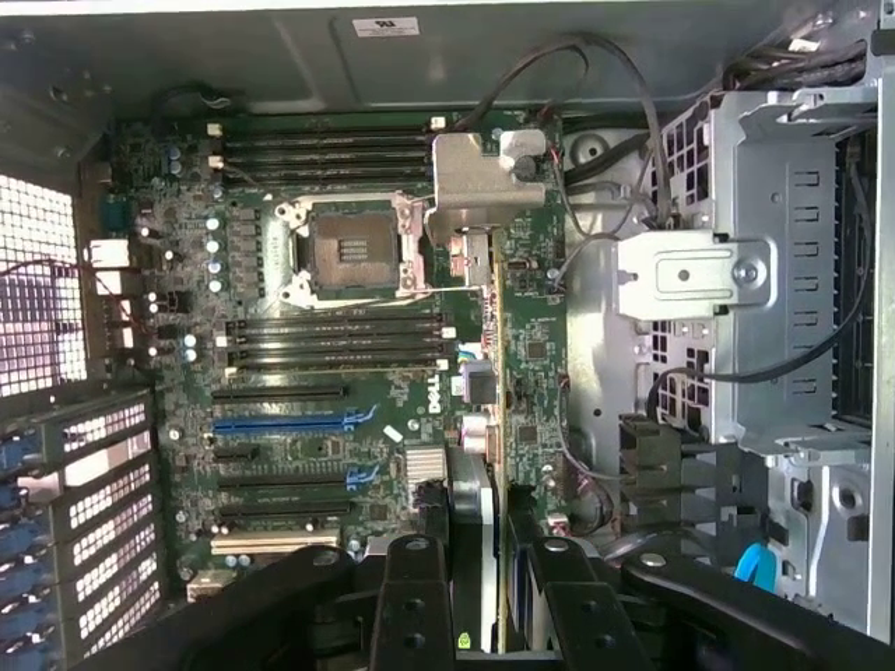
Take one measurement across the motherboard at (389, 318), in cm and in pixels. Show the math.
Actual size ≈ 28.3 cm
Edge pixels: (148, 363), (559, 288)
Apparent size = √((559 - 148)² + (363 - 288)²) = 418 px
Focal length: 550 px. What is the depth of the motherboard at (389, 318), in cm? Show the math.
Depth = focal length × actual size / apparent size = 550 × 28.3 / 418 = 37.2 cm
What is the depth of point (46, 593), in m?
0.27
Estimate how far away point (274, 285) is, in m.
0.37
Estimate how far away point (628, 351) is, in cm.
39.8
